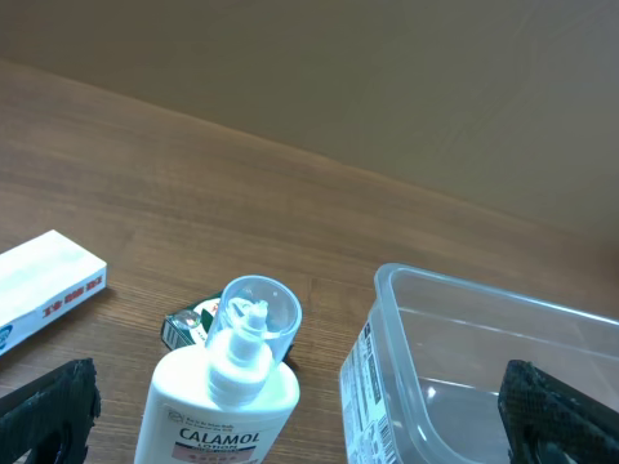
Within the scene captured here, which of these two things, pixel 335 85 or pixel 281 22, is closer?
pixel 281 22

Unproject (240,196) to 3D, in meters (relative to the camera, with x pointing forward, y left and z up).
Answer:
(0.465, 0.077, 0.039)

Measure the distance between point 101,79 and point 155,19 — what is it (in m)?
0.114

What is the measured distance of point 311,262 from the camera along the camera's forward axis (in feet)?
1.352

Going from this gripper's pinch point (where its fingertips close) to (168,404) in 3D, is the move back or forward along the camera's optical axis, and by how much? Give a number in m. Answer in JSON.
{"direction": "forward", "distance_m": 0.058}

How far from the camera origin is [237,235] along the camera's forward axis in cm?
40.7

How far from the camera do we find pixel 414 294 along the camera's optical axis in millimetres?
284

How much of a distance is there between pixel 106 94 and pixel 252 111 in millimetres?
195

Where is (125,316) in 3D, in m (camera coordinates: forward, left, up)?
(0.289, 0.129, -0.059)

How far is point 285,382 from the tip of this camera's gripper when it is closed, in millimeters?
85

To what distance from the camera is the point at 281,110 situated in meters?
0.585

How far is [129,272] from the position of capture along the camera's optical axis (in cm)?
32.3

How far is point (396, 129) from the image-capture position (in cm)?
60.2

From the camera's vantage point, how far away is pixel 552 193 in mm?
665

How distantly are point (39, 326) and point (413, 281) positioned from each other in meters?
0.238

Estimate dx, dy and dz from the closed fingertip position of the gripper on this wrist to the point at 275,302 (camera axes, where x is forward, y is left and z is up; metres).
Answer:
(0.063, 0.010, 0.007)

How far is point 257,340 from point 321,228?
1.054 ft

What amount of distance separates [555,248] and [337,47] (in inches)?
17.48

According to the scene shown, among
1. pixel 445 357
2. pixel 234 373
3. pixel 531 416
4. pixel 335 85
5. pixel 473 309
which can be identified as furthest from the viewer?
pixel 335 85

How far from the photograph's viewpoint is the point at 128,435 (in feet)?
0.751

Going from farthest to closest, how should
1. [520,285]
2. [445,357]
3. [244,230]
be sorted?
1. [520,285]
2. [244,230]
3. [445,357]

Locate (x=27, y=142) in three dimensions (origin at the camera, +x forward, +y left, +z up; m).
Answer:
(0.413, 0.283, 0.090)

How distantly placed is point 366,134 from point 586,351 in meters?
0.391

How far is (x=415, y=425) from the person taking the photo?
0.608 feet

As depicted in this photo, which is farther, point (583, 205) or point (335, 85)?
point (583, 205)

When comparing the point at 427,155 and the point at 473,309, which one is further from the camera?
the point at 427,155

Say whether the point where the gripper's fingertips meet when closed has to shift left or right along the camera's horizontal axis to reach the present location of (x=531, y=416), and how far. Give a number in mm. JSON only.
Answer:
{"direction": "right", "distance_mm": 47}
